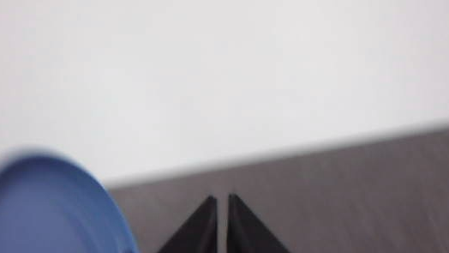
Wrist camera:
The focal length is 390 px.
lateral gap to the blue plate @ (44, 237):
Left: 15 cm
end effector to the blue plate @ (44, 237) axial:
17 cm
